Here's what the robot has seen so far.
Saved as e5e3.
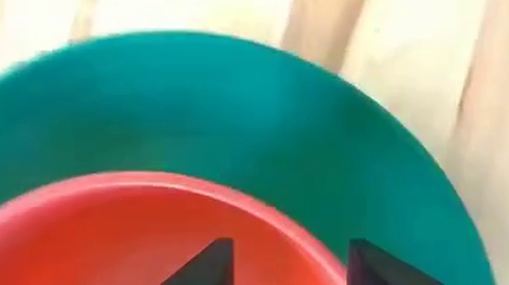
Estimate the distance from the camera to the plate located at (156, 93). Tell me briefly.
It's about 0.187m away.
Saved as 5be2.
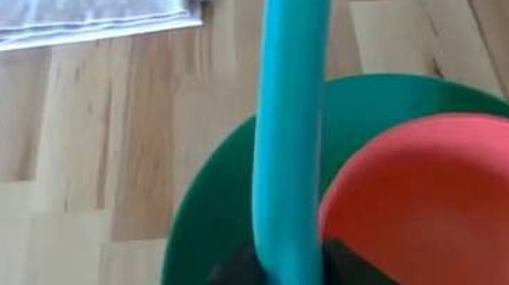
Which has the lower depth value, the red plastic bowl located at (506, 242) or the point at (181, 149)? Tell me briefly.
Closer: the red plastic bowl located at (506, 242)
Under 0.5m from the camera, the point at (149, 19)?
Yes
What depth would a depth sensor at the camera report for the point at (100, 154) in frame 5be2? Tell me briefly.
It's roughly 0.300m from the lens.
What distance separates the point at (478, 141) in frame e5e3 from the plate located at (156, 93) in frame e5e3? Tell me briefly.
They're about 0.141m apart.
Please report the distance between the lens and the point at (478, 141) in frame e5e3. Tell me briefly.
0.201m or so.
